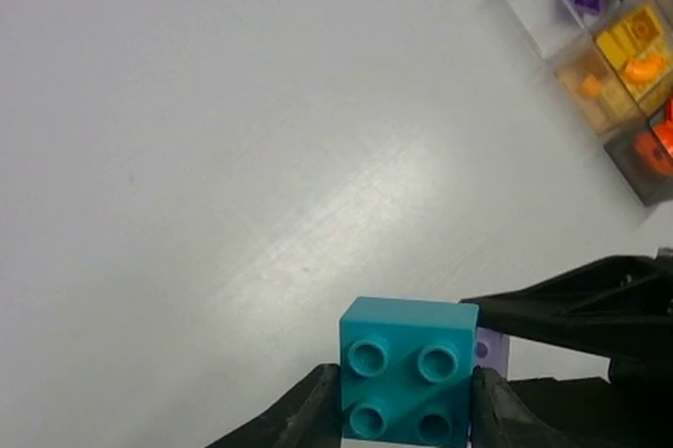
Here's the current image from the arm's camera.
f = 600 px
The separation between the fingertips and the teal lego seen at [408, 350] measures 0.014 m.
